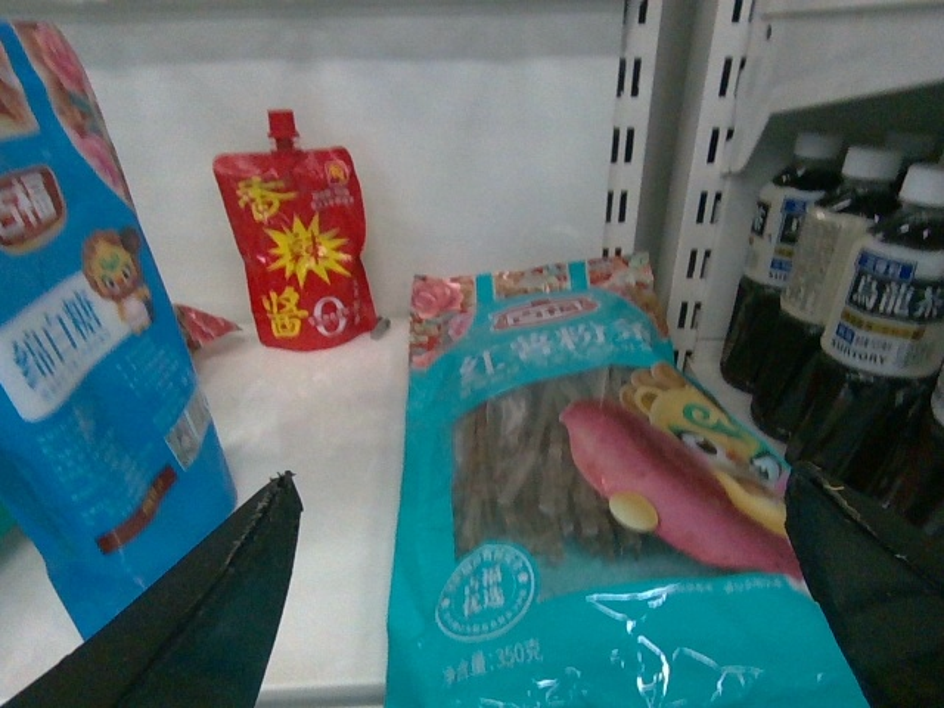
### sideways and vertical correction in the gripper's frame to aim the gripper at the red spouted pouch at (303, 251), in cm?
Left 14.3 cm / down 8.0 cm

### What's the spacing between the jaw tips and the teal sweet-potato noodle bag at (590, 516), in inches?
6.4 in

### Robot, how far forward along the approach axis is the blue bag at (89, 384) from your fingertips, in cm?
12.1 cm

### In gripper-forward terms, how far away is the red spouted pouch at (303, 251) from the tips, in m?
0.354 m

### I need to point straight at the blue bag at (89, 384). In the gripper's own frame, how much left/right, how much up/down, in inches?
Left 6.4 in / down 2.1 in

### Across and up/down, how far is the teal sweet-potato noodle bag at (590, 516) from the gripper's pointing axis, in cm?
Right 3.7 cm / down 11.3 cm

